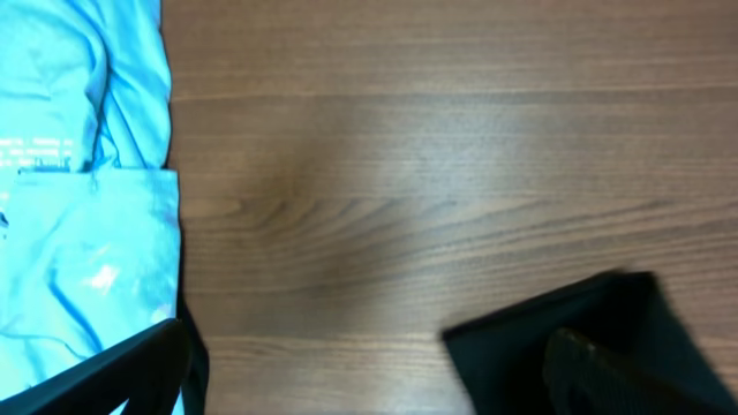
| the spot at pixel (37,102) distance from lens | 0.30 m. |
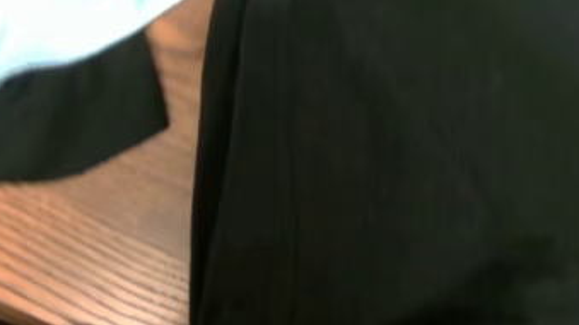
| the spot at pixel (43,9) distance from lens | 0.29 m. |
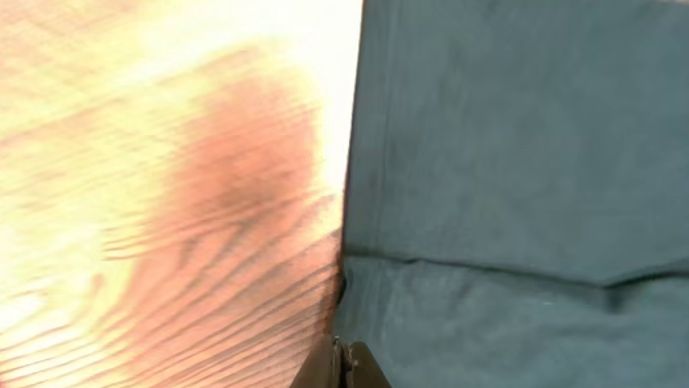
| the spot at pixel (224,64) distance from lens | 0.23 m. |
